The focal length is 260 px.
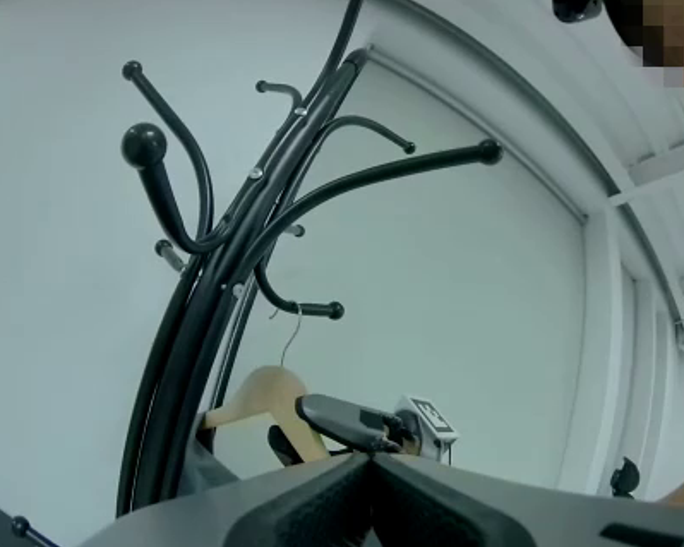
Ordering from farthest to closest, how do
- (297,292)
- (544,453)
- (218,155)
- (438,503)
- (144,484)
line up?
(544,453) > (297,292) > (218,155) > (144,484) > (438,503)

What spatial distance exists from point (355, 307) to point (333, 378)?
20.0 centimetres

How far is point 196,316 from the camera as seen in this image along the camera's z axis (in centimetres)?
19.3

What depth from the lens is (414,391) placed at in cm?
67.6

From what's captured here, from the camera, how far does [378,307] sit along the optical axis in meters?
0.721

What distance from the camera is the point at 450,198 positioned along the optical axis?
92.4 cm

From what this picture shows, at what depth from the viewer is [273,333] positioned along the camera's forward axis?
0.628 meters

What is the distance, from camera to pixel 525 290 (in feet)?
3.064

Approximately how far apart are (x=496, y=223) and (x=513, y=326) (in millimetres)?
427

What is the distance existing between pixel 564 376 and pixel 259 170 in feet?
4.697

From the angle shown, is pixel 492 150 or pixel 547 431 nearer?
pixel 492 150

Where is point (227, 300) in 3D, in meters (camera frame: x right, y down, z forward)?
(-0.093, 0.020, 0.203)

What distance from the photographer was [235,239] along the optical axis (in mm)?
214

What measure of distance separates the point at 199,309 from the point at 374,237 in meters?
0.639

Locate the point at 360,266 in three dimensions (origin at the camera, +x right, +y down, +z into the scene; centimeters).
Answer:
(5.3, -2.0, 74.3)

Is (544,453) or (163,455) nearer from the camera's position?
(163,455)

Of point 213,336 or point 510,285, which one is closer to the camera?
point 213,336

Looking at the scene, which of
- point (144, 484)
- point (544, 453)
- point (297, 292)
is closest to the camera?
point (144, 484)

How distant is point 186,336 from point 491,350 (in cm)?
92.2

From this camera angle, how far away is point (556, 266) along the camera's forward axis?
3.481 ft

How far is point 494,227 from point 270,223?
101.2 cm

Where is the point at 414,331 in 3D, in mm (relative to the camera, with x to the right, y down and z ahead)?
(213, 169, 731)

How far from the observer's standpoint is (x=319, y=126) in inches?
11.37
